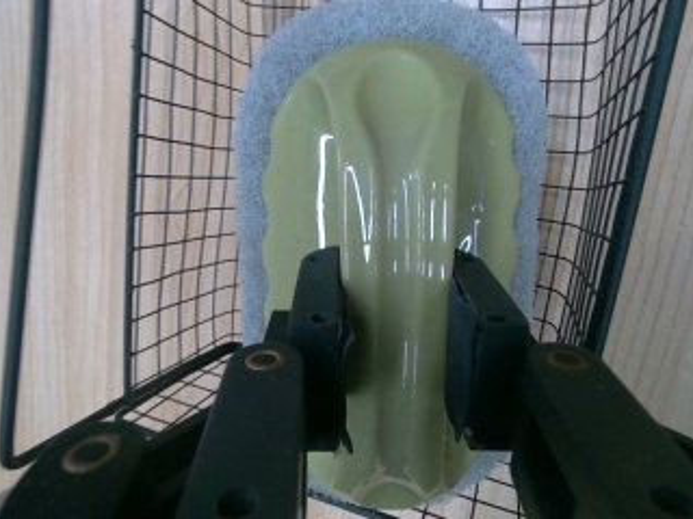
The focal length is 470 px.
(1) Which is nearer to us in this shot, pixel (273, 256) or pixel (579, 362)? Reply in plain English.
Solution: Should be pixel (579, 362).
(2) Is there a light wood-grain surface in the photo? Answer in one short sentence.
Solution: Yes, a light wood-grain surface is visible.
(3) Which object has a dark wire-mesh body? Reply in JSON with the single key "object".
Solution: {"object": "basket"}
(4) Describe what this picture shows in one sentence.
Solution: A black two-fingered gripper is positioned around the glossy green handle of a scrubber with a grayish-blue sponge base, in a dark wire basket on a light wood-grain surface.
(5) In terms of distance to the camera, which is greater: pixel (406, 318) or pixel (131, 489)? Reply in plain English.
Solution: Pixel (406, 318), I'd say.
(6) which of pixel (360, 470) and pixel (53, 87) does the camera see from farther away
Reply in plain English.
Solution: Pixel (53, 87) is further.
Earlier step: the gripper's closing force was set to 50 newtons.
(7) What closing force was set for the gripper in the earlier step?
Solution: 50 newtons
